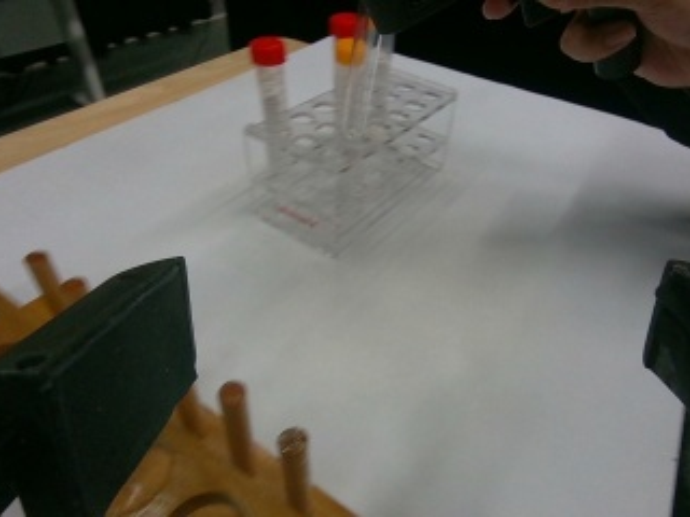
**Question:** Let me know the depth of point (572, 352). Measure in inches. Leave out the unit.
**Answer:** 10.7

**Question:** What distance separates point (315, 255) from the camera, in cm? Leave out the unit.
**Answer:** 33.0

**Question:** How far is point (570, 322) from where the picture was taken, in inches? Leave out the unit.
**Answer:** 11.4

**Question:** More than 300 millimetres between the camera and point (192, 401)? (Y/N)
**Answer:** N

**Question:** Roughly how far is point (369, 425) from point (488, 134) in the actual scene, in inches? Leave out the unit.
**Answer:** 13.5

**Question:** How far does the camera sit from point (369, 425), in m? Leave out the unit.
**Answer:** 0.237

